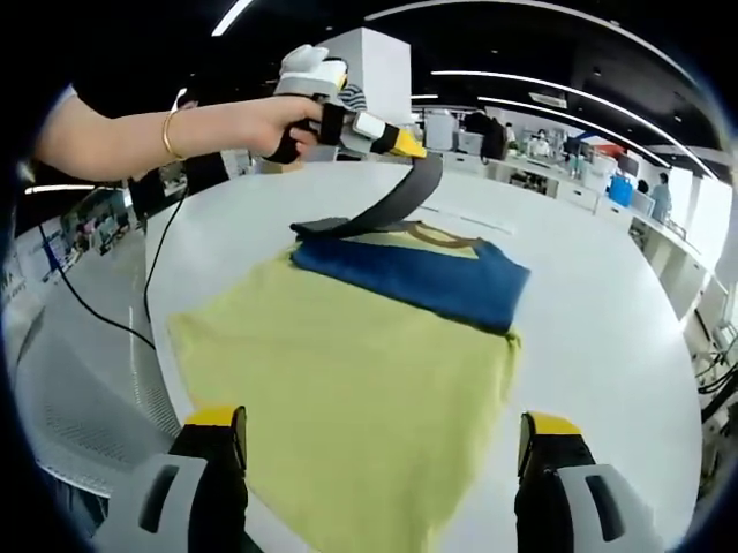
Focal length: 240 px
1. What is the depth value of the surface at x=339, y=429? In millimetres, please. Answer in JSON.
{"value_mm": 155}
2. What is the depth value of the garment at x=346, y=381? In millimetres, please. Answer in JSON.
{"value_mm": 191}
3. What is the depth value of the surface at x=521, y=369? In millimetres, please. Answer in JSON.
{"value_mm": 189}
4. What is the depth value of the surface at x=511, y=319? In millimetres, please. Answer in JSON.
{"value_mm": 231}
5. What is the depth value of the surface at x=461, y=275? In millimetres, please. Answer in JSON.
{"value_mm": 300}
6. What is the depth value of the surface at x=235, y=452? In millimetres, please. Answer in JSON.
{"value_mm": 63}
